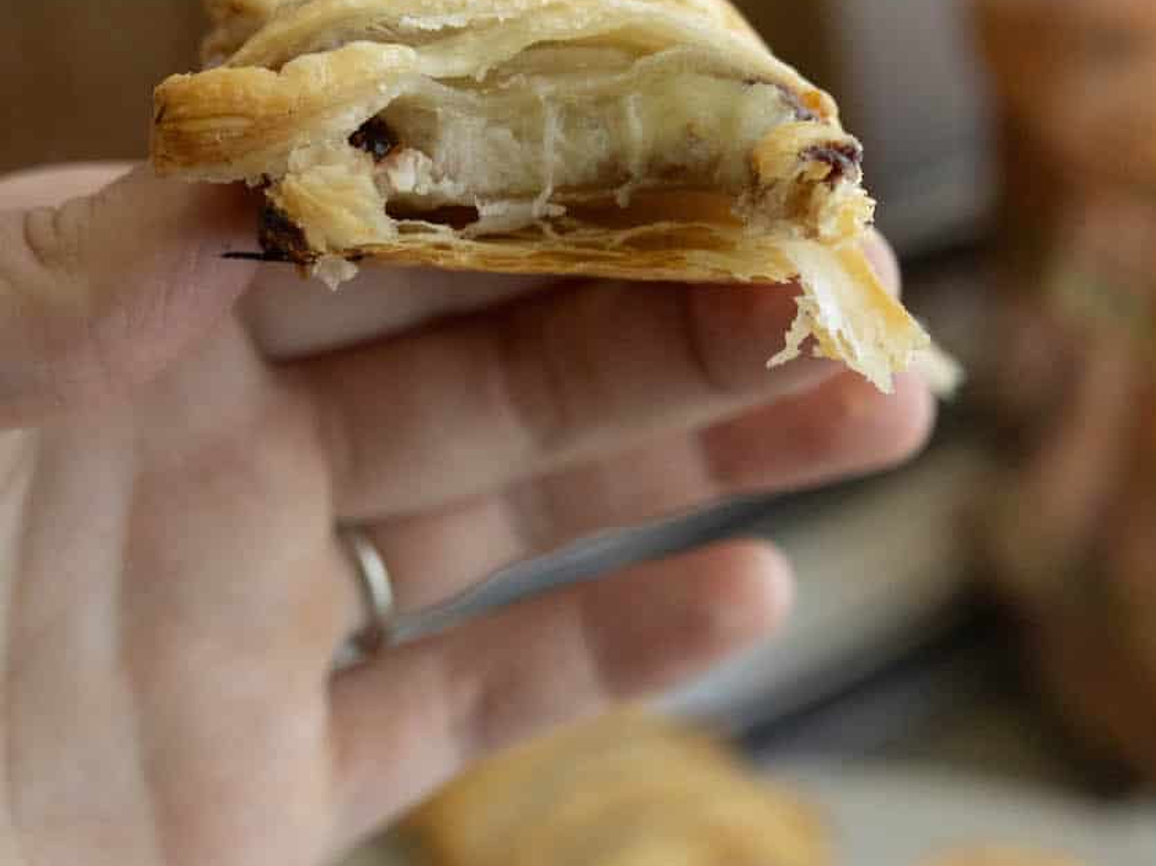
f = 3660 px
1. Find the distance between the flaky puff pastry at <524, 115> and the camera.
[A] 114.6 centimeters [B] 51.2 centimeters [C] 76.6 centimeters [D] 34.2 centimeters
[D]
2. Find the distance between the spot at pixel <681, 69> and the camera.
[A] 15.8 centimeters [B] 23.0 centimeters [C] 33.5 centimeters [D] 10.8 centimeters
[C]
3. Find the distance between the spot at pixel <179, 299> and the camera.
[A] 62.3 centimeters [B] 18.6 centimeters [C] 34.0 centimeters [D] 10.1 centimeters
[C]
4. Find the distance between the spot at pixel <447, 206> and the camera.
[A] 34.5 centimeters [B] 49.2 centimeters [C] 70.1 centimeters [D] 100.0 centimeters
[A]
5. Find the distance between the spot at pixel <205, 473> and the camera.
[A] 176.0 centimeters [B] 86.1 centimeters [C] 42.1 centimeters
[C]
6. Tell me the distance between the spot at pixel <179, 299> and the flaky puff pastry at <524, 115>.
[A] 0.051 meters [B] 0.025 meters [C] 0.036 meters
[C]
